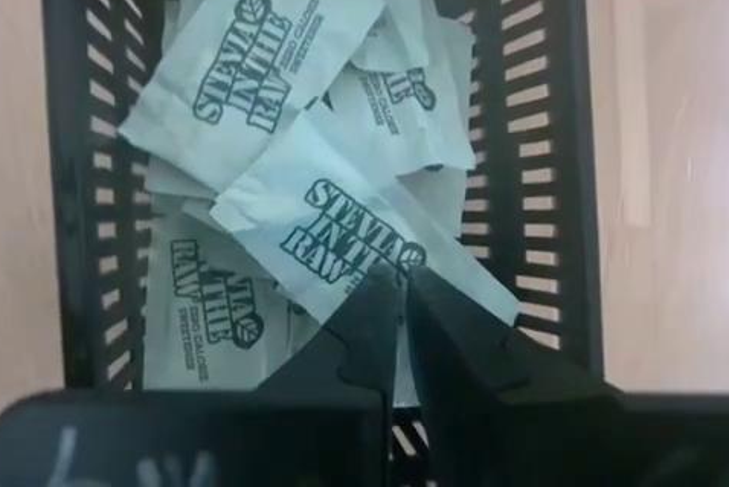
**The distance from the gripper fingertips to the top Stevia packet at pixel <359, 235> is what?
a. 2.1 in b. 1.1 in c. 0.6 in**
c.

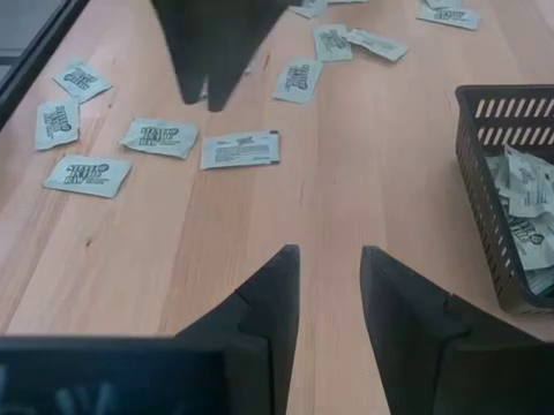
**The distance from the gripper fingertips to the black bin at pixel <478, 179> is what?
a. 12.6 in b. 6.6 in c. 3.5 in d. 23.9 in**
b.

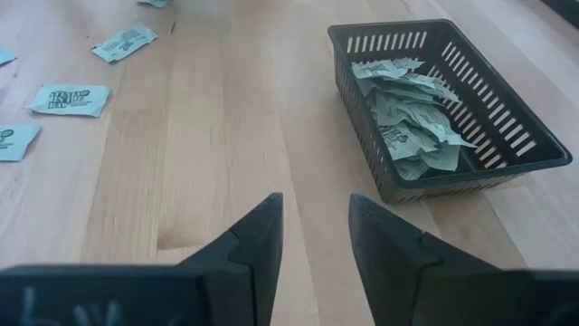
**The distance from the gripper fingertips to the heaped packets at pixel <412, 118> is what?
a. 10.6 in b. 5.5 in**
b.

